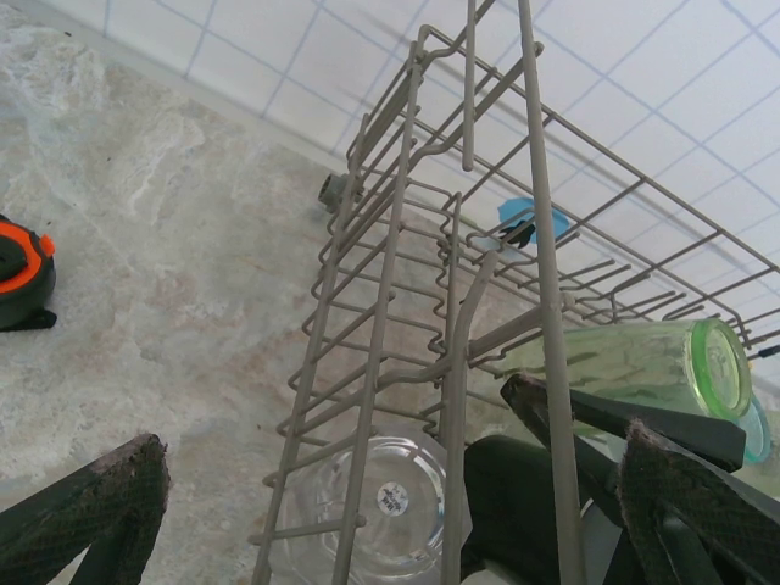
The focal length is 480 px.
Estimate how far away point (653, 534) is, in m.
0.085
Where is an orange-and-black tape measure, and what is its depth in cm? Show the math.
Position in the image: (28, 277)
Edges: (28, 230), (28, 329)
Apparent size = 329 - 230 = 99 px
True size: about 5.5 cm
Distance = focal length * true size / apparent size = 480 * 5.5 / 99 = 26.7 cm
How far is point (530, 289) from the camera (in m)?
0.523
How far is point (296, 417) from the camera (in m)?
0.240
